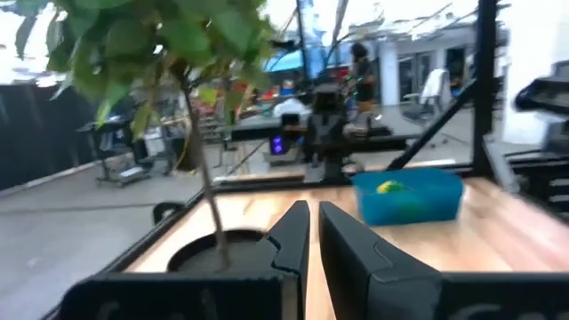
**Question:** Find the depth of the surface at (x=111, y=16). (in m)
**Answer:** Looks like 0.209 m.

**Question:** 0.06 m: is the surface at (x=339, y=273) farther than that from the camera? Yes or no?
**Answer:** yes

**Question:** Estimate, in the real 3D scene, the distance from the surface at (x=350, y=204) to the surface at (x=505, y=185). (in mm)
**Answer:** 415 mm

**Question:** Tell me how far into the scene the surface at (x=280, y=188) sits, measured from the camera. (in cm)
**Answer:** Maybe 96.7 cm.

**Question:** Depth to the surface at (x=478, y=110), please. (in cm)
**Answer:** Roughly 80.4 cm from the viewpoint.

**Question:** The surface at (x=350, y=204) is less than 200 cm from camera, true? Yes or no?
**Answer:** yes

